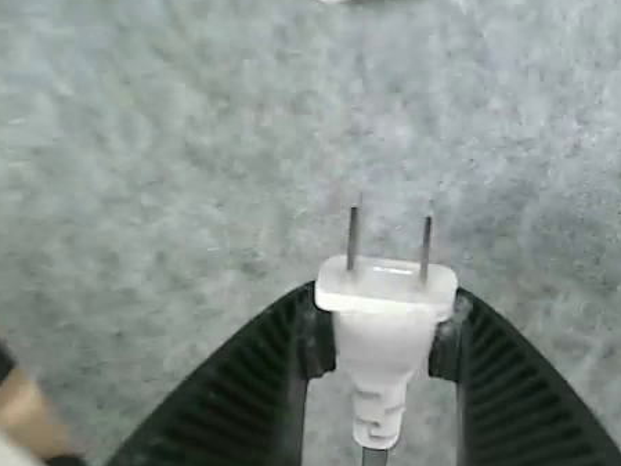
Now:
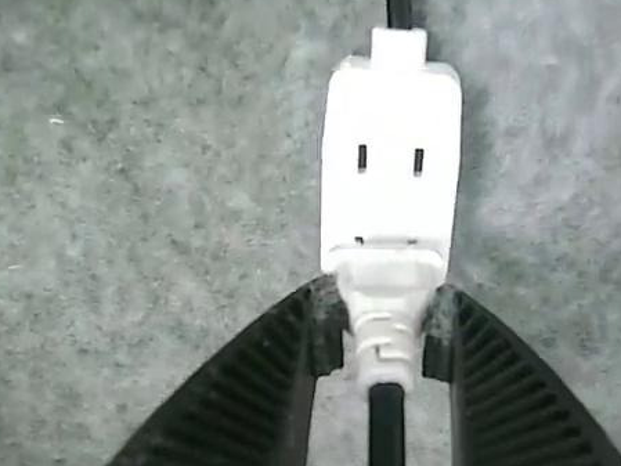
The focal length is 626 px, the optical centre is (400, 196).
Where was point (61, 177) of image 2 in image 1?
[27, 9]
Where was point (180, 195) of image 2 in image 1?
out of view
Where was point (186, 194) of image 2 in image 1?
out of view
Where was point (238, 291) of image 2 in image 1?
[232, 95]
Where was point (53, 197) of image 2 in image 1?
[25, 33]
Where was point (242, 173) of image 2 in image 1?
out of view
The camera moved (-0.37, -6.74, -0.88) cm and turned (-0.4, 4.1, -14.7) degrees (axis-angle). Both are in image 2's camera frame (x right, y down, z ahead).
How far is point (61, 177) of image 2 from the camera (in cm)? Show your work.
Same point in image 1: (27, 9)
Lens distortion: small
Corrected for the turn = (27, 9) rotated by (0.4, -4.1, 14.7) degrees = (27, -103)
Disparity in y = -103 - 177 = -280 px
Pixels from centre = -103 - 196 = -299 px
Depth = (focal length * move down - pixels from centre * move ahead) / disparity = (626 * (-6.74) - (-299) * (-0.88)) / (-280) = (-4219.24 - 263.12) / (-280) = -4482.36 / (-280) = 16.0 cm
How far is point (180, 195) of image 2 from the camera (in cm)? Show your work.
Same point in image 1: out of view, so can't triangulate
Estimated depth ≈ 16.5 cm
